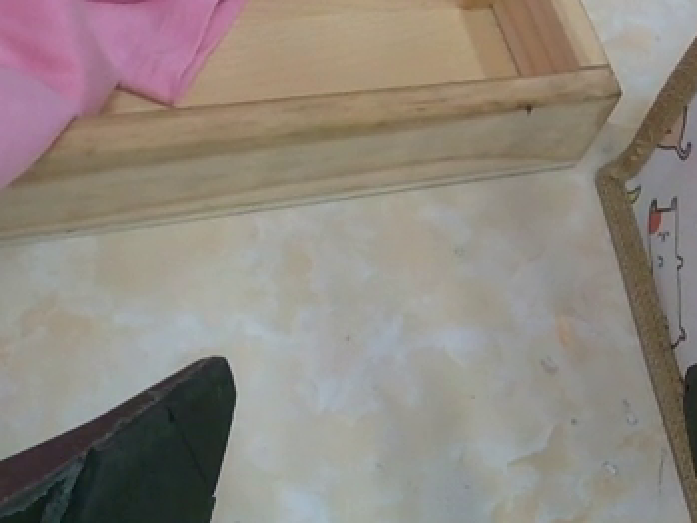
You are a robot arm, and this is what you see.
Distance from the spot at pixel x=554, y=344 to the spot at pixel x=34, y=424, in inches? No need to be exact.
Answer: 8 inches.
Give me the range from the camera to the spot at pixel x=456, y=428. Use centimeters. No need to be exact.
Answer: 29 centimeters.
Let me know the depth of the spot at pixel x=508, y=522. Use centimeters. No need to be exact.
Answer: 28 centimeters.
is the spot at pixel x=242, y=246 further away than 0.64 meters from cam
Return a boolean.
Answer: False
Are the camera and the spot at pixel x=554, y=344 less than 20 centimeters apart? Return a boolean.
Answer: False
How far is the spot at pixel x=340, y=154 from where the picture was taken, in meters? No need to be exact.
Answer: 0.31 meters.
